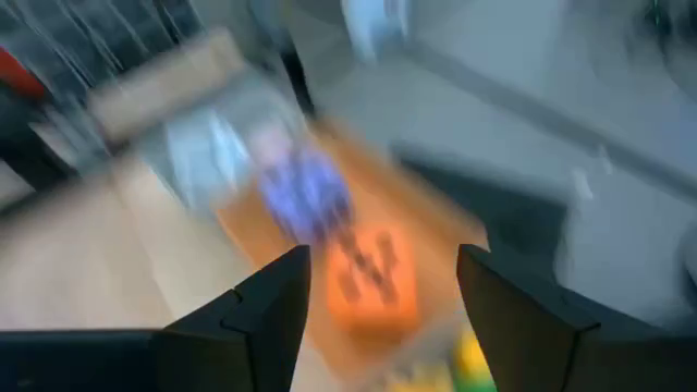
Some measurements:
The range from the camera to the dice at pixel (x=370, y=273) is 11.9 inches.
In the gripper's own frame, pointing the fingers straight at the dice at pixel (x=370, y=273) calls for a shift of 0.3 inches to the right and 4.4 inches down.
